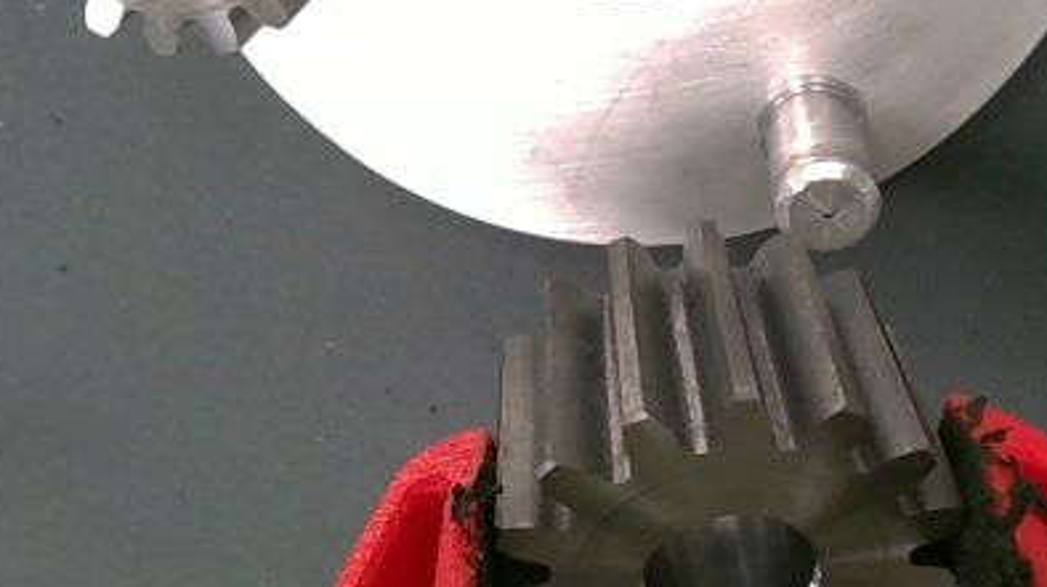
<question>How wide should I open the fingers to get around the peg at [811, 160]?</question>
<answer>1.4 centimetres.</answer>
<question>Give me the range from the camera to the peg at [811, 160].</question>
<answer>13.9 centimetres.</answer>
